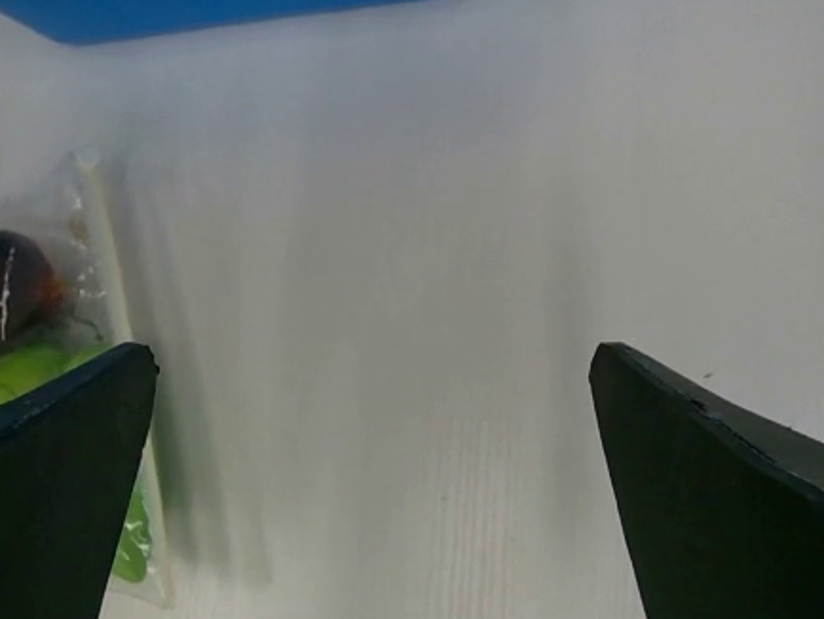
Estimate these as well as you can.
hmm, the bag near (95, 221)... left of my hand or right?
left
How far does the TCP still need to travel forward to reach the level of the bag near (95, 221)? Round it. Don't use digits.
twenty-five centimetres
